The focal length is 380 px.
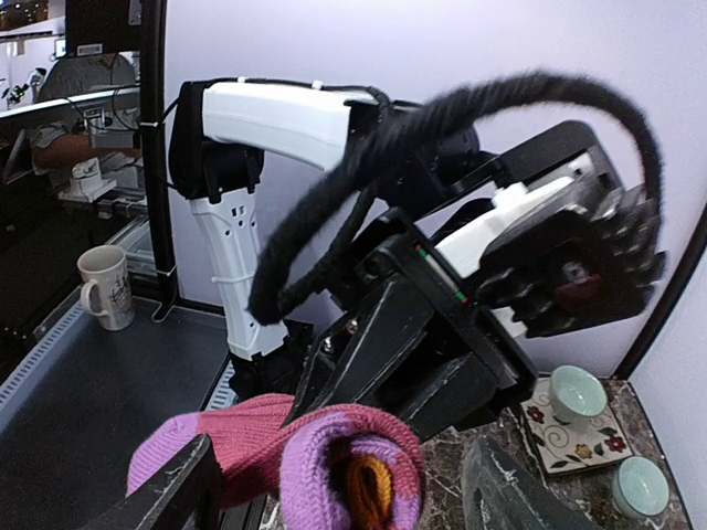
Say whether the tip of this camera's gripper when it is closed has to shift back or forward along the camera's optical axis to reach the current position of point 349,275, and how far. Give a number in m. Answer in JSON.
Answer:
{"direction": "forward", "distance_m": 0.062}

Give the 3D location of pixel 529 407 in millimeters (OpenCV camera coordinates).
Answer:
(325, 247, 573)

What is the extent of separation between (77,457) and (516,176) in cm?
59.9

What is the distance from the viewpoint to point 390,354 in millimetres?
121

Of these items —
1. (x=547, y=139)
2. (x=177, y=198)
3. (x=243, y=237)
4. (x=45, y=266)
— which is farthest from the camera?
(x=45, y=266)

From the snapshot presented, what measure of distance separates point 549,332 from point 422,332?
1.71 inches

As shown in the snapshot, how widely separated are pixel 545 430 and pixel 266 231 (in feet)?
1.913

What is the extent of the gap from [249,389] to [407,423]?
0.364 m

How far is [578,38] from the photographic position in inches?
16.02

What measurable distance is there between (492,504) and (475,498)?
0.036 feet

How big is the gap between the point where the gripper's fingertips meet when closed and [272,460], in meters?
0.020

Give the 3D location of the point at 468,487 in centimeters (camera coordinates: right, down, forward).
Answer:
(3.5, 6.2, 8.9)

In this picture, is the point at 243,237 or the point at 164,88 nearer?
the point at 243,237

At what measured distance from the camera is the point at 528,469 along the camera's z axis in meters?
0.479

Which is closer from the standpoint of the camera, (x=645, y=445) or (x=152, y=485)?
(x=152, y=485)

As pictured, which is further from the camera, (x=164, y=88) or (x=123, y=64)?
(x=123, y=64)

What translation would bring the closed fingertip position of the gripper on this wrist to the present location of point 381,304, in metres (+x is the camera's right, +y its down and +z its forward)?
(0.013, -0.039, 0.034)

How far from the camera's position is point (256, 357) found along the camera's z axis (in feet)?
1.395

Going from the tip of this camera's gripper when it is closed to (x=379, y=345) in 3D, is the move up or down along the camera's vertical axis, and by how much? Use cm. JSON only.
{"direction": "up", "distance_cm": 2.6}

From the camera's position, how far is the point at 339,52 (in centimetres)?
46.8

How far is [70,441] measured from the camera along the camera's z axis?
1.350ft

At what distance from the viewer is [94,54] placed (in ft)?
1.764

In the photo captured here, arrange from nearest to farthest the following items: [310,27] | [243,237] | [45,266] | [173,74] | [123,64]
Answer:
[243,237]
[310,27]
[173,74]
[123,64]
[45,266]

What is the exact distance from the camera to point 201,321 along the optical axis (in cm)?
68.0

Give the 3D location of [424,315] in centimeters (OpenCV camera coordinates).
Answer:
(2.9, 1.7, 13.0)

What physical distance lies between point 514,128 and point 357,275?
0.475m

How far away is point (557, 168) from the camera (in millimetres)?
163
